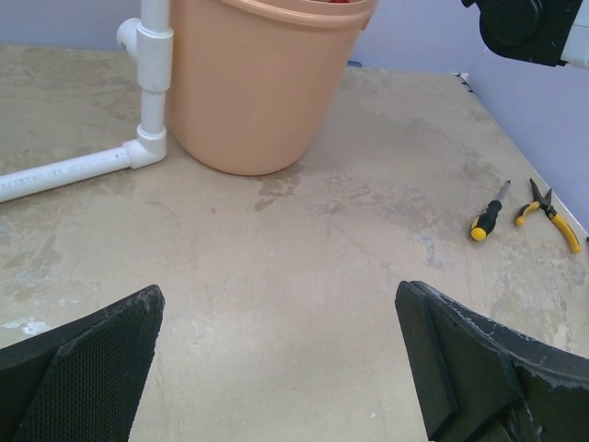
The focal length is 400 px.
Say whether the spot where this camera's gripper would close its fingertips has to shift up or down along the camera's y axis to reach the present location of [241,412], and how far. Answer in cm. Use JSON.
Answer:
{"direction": "down", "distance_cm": 15.0}

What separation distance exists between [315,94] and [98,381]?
384mm

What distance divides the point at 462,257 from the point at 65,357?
551 millimetres

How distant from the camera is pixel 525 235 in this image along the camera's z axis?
0.62 metres

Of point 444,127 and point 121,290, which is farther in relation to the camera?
point 444,127

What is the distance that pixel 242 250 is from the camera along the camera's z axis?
0.47 meters

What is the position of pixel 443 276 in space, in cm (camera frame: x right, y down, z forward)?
(20.0, 7.5, 52.3)

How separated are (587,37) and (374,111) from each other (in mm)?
460

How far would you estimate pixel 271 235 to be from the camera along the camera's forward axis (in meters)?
0.49

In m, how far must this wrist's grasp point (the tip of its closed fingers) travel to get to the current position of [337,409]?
0.29

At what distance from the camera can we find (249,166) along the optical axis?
0.51 metres

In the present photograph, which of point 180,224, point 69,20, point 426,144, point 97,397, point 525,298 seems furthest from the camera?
point 426,144

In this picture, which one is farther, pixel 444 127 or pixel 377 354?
pixel 444 127

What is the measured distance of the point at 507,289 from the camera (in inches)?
21.25

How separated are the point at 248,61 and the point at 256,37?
0.03 metres

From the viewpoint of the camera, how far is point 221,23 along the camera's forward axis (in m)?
0.36

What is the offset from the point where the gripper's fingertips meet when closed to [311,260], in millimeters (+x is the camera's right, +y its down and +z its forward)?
(24, 22, 336)

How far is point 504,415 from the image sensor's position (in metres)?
0.07

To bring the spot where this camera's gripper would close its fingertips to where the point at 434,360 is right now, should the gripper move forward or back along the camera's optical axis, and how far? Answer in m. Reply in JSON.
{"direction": "back", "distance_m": 0.039}

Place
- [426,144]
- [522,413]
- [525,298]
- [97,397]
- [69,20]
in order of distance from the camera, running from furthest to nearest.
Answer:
1. [426,144]
2. [69,20]
3. [525,298]
4. [97,397]
5. [522,413]

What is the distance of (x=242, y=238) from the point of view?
1.559 feet

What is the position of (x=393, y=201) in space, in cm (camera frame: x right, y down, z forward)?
(14.8, -2.9, 58.6)

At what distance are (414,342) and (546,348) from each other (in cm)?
4.9

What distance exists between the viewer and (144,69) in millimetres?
401

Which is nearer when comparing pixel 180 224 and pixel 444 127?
pixel 180 224

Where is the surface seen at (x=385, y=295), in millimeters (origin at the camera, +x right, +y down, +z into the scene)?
(111, 91, 480)

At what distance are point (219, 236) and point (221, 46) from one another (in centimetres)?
20.6
